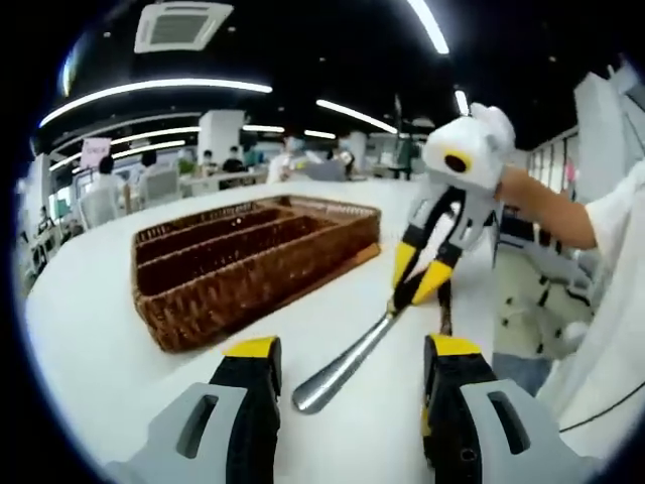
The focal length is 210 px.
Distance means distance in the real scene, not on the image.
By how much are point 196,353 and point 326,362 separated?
103mm

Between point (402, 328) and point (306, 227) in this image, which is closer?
point (402, 328)

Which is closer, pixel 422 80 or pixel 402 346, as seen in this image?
pixel 402 346

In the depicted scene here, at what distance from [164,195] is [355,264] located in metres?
2.300

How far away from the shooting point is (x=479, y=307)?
0.189 meters

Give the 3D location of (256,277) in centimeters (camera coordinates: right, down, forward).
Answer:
(-7.2, 2.5, 16.8)

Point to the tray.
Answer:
[161, 318]

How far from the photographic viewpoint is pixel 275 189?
978 mm

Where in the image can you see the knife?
[343, 363]

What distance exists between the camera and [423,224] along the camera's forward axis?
0.206 m

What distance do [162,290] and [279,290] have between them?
131 mm

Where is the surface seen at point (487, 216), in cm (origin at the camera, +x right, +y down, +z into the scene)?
(14.2, -3.1, 17.4)

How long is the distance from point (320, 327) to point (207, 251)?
0.148 meters

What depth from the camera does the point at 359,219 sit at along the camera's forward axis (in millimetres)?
284

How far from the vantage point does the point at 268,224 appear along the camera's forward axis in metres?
0.266

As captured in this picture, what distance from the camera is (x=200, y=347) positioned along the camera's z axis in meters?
0.128

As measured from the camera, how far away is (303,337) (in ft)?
0.512

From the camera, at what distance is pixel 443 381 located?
0.064m

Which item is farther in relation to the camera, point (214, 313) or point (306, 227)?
point (306, 227)
